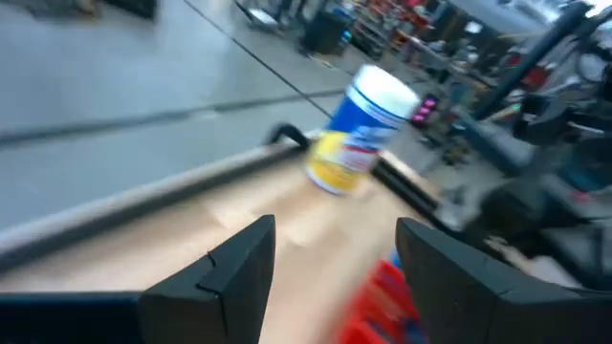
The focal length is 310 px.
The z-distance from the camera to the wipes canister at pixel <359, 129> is 19.3 inches.
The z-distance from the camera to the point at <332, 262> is 17.3 inches.
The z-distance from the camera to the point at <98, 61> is 79.4 inches.
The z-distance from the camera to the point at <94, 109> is 66.1 inches.
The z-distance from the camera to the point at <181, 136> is 73.3 inches.
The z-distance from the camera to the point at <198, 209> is 15.5 inches.
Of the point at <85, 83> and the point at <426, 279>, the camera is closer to the point at <426, 279>.
